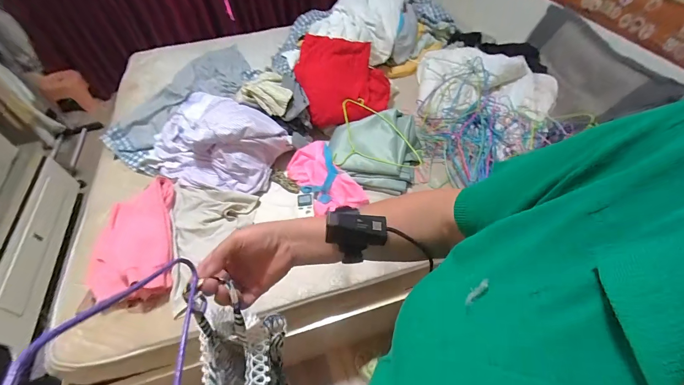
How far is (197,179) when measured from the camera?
3.865ft

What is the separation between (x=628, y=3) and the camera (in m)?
1.284

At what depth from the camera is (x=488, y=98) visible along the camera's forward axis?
4.386ft

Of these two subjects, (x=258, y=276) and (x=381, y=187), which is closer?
(x=258, y=276)

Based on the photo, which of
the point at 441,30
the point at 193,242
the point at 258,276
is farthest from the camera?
the point at 441,30

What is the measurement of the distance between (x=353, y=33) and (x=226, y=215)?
1.148 metres

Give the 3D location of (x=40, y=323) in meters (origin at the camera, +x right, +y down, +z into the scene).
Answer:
(-1.281, 0.556, 1.343)

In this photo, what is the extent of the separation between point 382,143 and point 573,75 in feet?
2.686

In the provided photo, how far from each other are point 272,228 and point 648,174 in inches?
13.11

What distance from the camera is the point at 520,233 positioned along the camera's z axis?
0.215 metres

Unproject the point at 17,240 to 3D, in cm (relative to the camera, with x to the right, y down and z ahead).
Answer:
(-143.4, 21.1, 139.8)

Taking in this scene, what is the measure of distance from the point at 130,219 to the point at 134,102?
3.476 ft

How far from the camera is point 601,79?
123.4 centimetres

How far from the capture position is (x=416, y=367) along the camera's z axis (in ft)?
0.875

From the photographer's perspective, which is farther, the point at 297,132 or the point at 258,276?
the point at 297,132

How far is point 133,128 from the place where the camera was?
4.743 ft

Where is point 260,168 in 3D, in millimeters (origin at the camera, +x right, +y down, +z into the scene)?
(-304, -89, 1175)

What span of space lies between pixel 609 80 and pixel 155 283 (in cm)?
173.9

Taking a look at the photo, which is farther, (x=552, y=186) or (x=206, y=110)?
(x=206, y=110)

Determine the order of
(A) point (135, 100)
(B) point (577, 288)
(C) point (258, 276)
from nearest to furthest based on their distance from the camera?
(B) point (577, 288)
(C) point (258, 276)
(A) point (135, 100)

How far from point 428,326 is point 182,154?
122.3 centimetres

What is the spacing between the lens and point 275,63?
1.789m

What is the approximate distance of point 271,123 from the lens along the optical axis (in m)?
1.205
